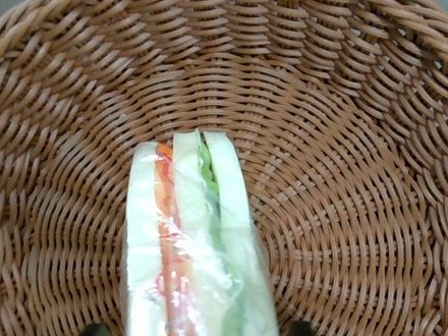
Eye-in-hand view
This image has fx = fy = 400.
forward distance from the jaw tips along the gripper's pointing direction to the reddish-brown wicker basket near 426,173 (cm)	4.5
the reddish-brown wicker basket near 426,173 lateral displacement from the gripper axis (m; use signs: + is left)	-0.115
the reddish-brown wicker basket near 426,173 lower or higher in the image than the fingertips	higher
